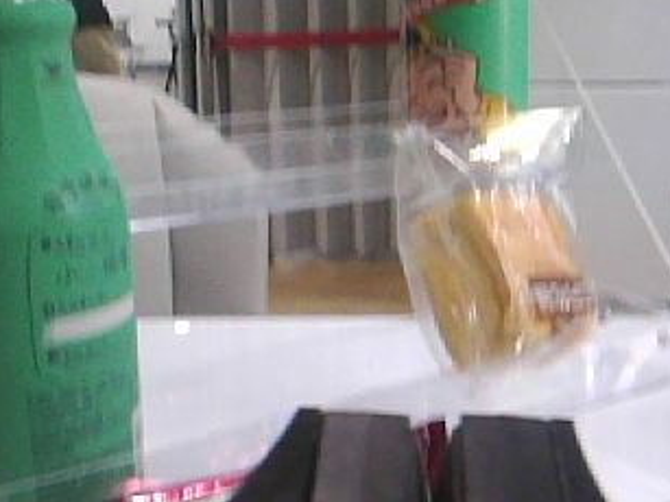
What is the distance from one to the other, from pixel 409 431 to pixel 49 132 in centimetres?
26.7

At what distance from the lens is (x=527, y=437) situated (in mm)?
107

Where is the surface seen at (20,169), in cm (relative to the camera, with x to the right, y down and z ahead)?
(-9.8, -2.6, 34.9)

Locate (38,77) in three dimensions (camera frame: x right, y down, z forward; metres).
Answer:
(-0.093, -0.055, 0.351)

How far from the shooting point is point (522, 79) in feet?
1.74

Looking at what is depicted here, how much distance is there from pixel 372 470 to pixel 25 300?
0.27 m

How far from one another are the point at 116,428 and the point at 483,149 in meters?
0.22

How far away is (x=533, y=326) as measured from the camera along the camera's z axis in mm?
440

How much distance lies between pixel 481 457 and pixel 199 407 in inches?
26.90

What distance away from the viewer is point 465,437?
0.11 m

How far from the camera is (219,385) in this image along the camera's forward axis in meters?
0.81

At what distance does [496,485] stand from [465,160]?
38.8 cm

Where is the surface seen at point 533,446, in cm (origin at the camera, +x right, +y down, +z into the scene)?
(2.0, 1.9, 10.5)

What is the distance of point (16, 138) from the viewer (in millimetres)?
350

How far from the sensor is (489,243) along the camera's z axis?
44.7cm

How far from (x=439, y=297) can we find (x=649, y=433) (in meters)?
0.30

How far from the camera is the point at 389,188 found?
1.624 feet

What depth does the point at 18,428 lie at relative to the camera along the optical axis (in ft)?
1.19
